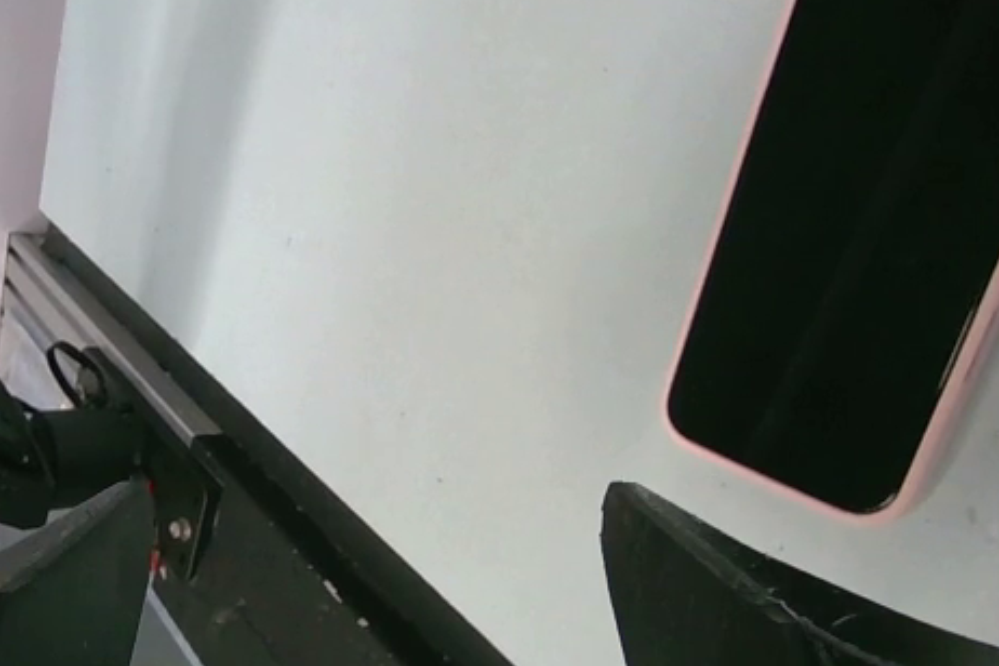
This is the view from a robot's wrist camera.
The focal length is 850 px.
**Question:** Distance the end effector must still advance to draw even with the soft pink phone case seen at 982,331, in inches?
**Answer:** roughly 2.2 in

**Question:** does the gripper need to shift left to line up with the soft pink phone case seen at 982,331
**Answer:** no

